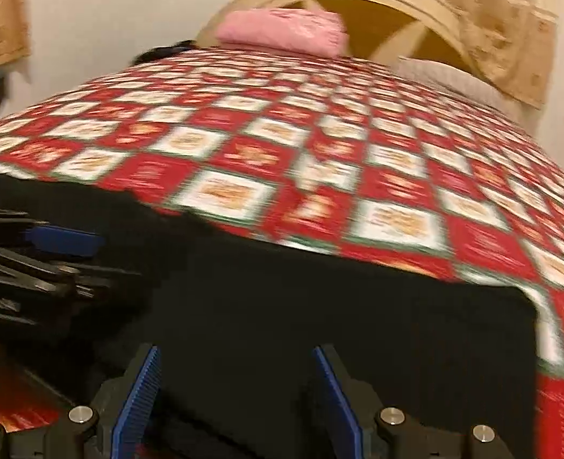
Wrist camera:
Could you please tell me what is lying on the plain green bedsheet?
The bedsheet is actually red and white checkered, with a dark cloth on it.

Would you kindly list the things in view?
I can see a bed with a checkered cover, a dark cloth item, pillows, a curtain and parts of a gripper.

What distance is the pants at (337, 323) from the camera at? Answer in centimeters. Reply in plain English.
The distance from the camera to the pants at (337, 323) is 16.5 cm.

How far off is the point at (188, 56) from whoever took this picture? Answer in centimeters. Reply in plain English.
In camera coordinates, the point at (188, 56) has a depth of 119.6 cm.

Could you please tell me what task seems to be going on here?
The gripper seems to be handling or folding a dark piece of cloth.

